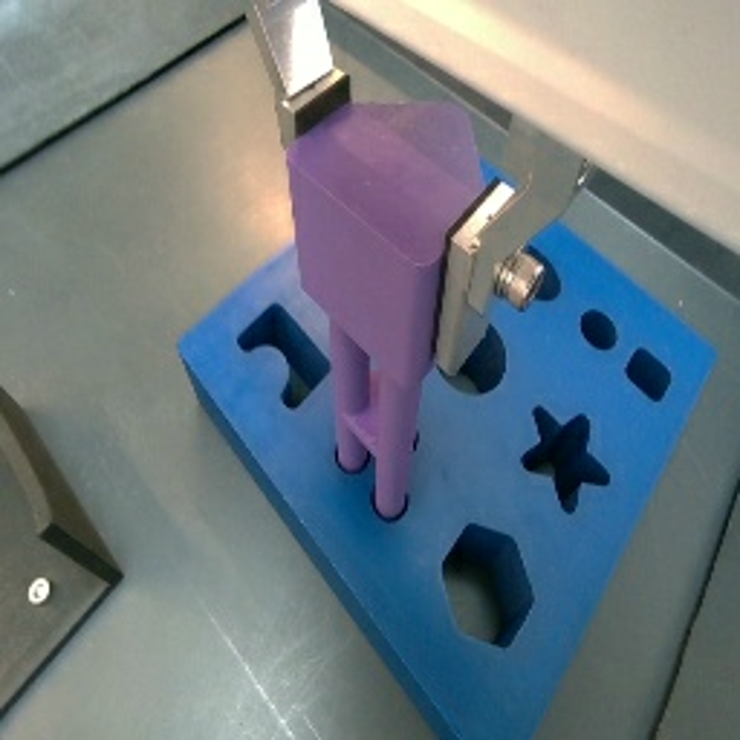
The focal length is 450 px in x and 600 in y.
How far do you reckon the spot at pixel (475, 296) is from the spot at pixel (715, 680), in centimeters? Digits only. 23.4
What's the distance to the spot at pixel (128, 518) from the camera position, in centimeters? Digits only. 27.2
Estimate how far from the lens the spot at pixel (143, 365) is. I need it in centimeters. Digits only. 31.6
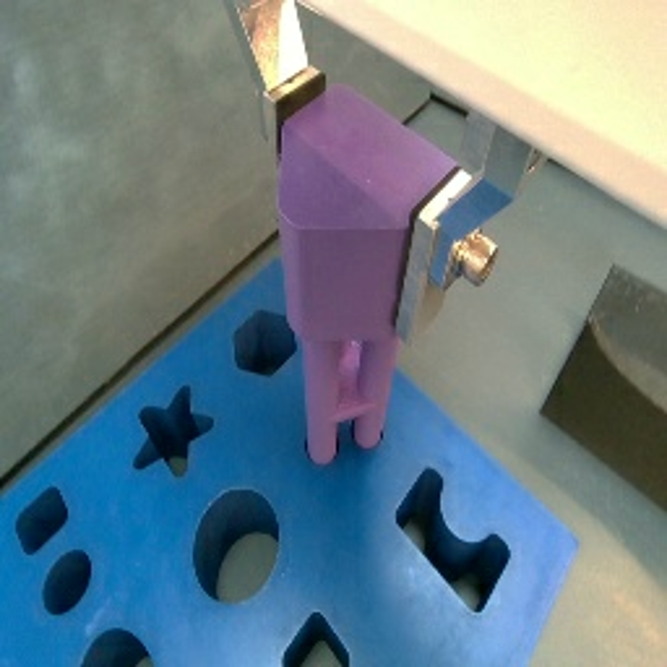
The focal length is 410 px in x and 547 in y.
How far do you reckon the spot at pixel (470, 371) is from the spot at pixel (665, 241), in centimeters? Digits only. 23.2
What's the distance to the spot at pixel (379, 431) from the camera position, in centimeters? Digits only. 21.7
Estimate how far from the lens the spot at pixel (665, 241) is. I need it in centimeters. Digits only. 37.8
